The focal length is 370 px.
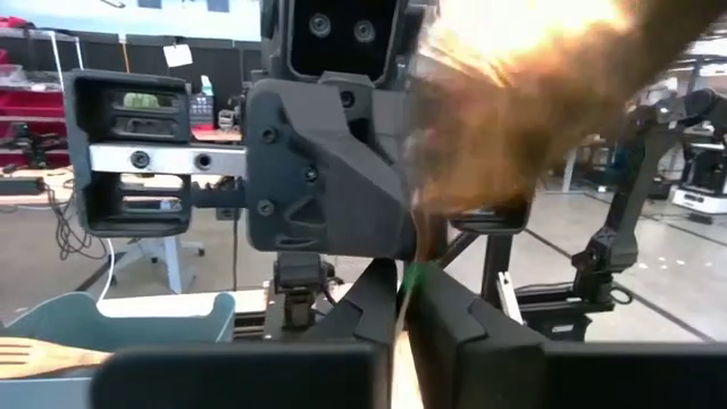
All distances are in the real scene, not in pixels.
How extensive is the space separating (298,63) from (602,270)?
0.80m

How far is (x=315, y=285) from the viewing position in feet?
1.99

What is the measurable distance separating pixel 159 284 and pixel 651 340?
309.8 centimetres

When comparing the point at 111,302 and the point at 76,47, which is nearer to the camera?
the point at 111,302

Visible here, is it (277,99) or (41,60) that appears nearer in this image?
(277,99)

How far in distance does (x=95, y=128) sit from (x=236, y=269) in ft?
9.10

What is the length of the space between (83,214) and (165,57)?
523.0cm

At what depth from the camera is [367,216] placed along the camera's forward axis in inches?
3.48

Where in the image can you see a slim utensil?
[403, 306]

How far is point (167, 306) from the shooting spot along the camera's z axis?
28.50 inches

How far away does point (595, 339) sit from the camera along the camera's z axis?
6.977 ft

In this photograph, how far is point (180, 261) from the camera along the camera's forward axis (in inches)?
92.28

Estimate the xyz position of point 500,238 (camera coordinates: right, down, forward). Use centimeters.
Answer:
(24.6, 5.4, 67.4)

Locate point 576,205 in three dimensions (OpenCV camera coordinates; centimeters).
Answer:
(270.1, -4.4, 470.3)

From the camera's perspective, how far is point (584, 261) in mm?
764

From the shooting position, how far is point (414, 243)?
8.0 cm

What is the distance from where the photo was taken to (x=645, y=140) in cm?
62.0

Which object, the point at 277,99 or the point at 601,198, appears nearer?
the point at 277,99
